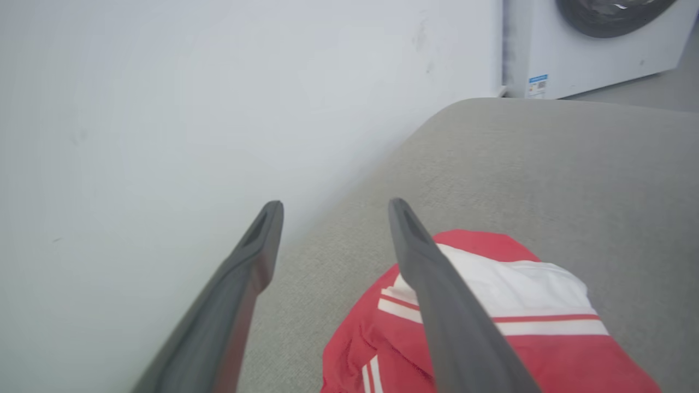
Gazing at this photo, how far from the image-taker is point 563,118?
46.1 centimetres

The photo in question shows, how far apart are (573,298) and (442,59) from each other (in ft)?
2.526

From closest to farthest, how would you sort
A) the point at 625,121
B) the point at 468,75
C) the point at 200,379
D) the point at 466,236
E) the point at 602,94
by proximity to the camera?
the point at 200,379
the point at 466,236
the point at 625,121
the point at 468,75
the point at 602,94

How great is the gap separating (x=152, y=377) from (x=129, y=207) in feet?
1.428

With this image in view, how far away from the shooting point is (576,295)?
0.644ft

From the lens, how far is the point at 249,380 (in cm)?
26.5

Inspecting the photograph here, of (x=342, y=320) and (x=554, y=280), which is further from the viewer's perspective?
(x=342, y=320)

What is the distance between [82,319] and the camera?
371 mm

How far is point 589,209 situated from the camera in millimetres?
302

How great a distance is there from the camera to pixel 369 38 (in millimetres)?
596

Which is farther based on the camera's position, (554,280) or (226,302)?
(554,280)

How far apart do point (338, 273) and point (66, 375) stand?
0.453 metres

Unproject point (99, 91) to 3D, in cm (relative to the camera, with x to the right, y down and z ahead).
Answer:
(-32.0, -12.4, 32.9)

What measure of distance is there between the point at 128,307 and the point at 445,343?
1.741ft

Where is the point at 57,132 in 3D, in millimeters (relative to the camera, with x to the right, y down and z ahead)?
(-360, -69, 312)

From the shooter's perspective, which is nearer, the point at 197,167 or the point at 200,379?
the point at 200,379

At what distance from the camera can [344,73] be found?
0.574 metres

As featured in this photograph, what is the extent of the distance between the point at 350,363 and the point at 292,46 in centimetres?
49.4

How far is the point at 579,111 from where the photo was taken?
0.466 m

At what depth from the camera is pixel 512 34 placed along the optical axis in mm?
985

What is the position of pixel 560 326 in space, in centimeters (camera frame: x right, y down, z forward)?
(14.8, 9.7, 18.0)

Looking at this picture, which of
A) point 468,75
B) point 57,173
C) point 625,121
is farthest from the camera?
point 468,75

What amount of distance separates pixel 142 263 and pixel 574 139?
699mm
